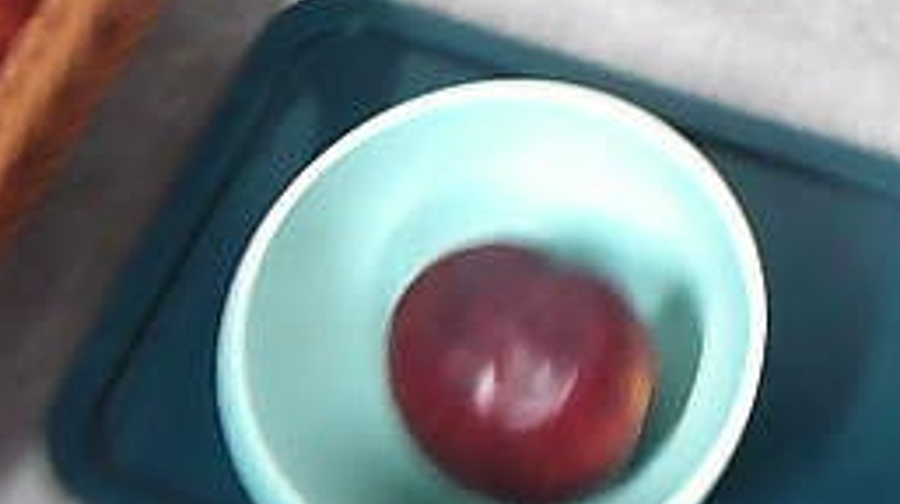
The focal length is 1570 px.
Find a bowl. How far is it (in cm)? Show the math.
Position in the image: (555, 166)
Edges: (218, 348), (761, 348)
Span in pixels = 761 - 218 = 543 px
Real span: about 11.9 cm
Depth = focal length * real span / span in pixels = 1570 * 11.9 / 543 = 34.4 cm
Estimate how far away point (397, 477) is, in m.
0.374
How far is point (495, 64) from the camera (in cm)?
43.5
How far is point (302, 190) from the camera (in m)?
0.363
